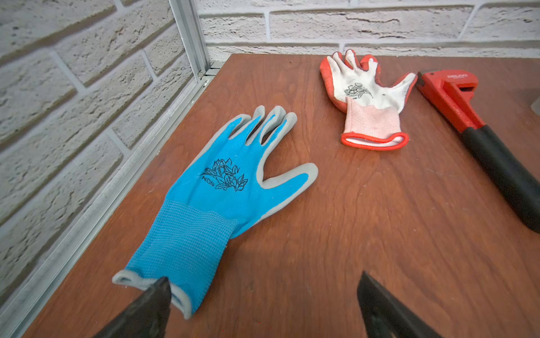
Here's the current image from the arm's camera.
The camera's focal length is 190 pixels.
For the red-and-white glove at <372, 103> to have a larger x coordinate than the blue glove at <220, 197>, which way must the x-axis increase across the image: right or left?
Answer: right
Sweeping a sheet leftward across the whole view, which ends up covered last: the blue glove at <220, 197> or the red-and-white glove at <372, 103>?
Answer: the blue glove
